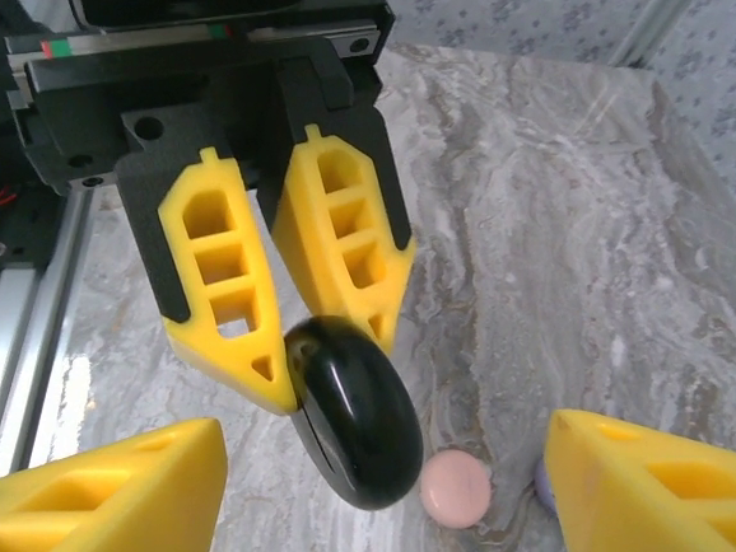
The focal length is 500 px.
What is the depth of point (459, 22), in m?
0.71
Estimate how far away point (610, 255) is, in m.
0.51
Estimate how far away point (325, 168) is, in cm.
13.3
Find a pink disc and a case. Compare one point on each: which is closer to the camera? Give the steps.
Pink disc: pixel (455, 489), depth: about 33.1 cm
Case: pixel (359, 415), depth: about 10.2 cm
Depths: 10.2 < 33.1
Answer: case
